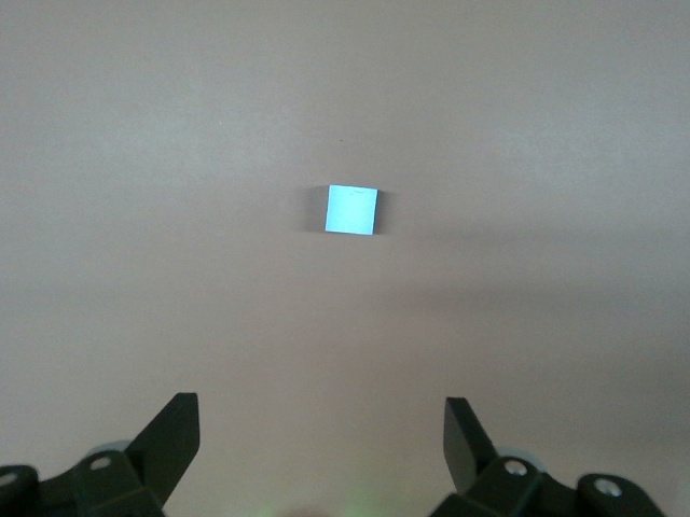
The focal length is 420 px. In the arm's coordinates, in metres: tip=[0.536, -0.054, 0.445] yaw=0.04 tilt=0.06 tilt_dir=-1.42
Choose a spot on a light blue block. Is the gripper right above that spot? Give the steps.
Light blue block: at (350, 212)
Spot straight below the gripper: (339, 259)
Error right in the picture ≈ 0.018 m
Error up in the picture ≈ 0.068 m
Picture right, in the arm's axes = (cos(yaw), sin(yaw)) = (cos(0.04), sin(0.04)) = (0.999, 0.040)
Picture up, in the arm's axes = (-sin(yaw), cos(yaw)) = (-0.040, 0.999)
Move = error right · picture right + error up · picture up = 0.018 · (0.999, 0.040) + 0.068 · (-0.040, 0.999) = (0.015, 0.069) m
Target = tip + move = (0.536, -0.054) + (0.015, 0.069) = (0.551, 0.015) m
Distance to move = √(0.015² + 0.069²) = 0.071 m
Lined up (within 0.02 m)? 0.071 ≥ 0.02, so no
